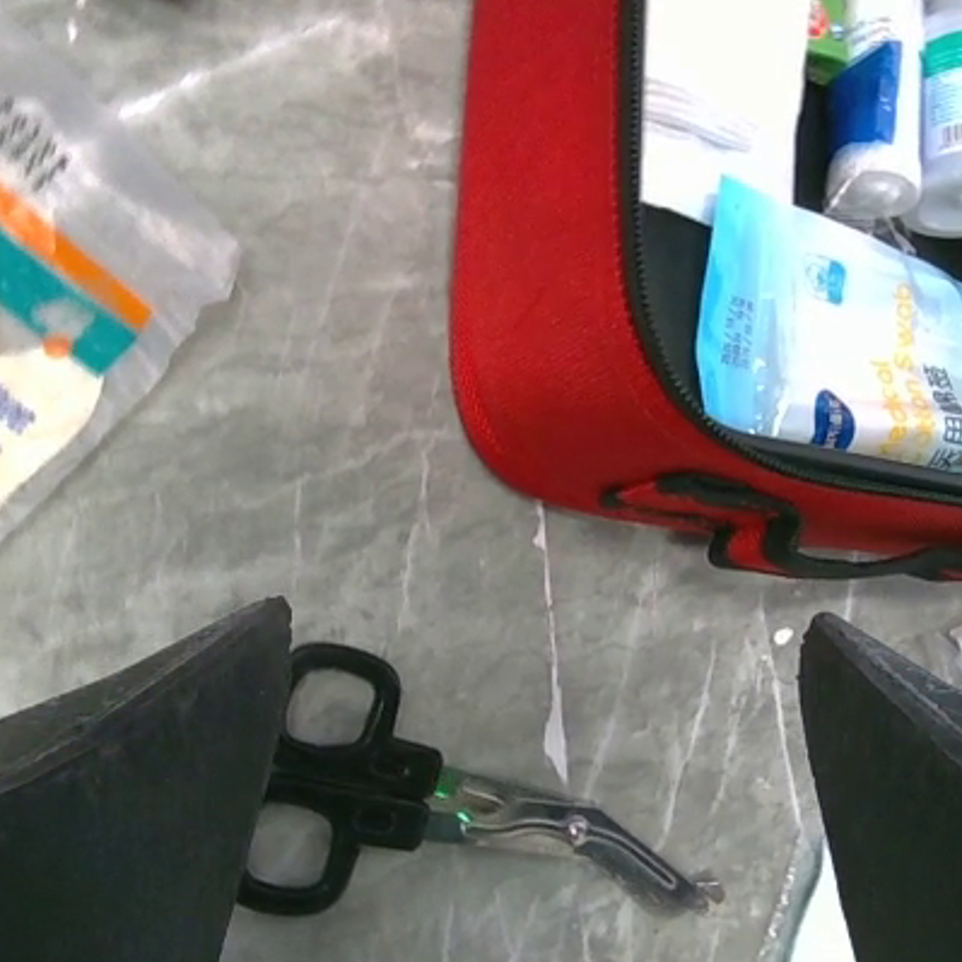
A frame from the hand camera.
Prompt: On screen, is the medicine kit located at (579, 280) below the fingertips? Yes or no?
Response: No

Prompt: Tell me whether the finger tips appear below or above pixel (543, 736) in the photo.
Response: Above

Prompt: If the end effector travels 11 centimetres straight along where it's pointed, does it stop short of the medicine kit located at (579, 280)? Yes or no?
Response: No

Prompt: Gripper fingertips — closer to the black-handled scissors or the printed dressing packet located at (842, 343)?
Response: The black-handled scissors

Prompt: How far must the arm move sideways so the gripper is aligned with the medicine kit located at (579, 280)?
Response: 0.5 centimetres right

